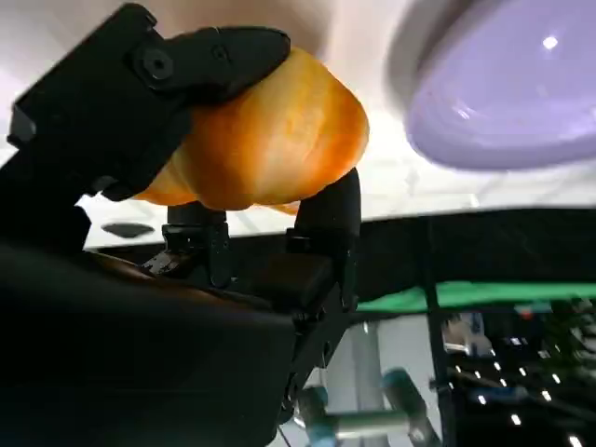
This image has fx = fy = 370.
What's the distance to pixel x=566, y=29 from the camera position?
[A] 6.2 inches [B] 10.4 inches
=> [A] 6.2 inches
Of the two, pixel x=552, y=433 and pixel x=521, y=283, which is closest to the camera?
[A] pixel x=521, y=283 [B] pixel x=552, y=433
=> [A] pixel x=521, y=283
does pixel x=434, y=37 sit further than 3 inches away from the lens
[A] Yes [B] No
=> [A] Yes
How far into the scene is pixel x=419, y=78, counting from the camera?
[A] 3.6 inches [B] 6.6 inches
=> [B] 6.6 inches
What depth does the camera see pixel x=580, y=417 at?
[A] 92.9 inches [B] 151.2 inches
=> [B] 151.2 inches
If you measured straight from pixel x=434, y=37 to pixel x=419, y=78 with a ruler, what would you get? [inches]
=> 0.7 inches.
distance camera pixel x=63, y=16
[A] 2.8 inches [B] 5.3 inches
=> [B] 5.3 inches
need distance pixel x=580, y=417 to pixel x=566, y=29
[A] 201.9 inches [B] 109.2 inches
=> [A] 201.9 inches
